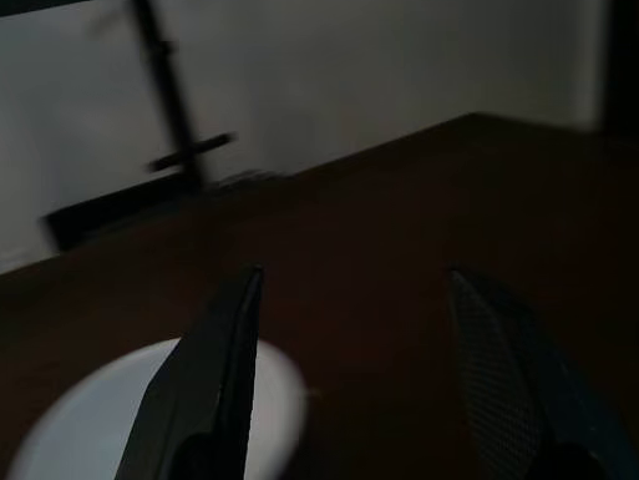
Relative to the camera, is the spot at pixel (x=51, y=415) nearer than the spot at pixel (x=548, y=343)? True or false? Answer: false
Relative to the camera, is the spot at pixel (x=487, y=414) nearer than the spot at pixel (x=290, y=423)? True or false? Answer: true
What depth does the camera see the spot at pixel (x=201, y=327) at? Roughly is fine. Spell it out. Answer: eighty-seven millimetres
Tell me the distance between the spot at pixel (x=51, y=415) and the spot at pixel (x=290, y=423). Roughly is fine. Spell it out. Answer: one hundred forty-two millimetres
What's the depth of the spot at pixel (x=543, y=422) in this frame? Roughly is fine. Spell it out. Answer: seventy millimetres
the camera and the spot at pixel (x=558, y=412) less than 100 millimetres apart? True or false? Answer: true
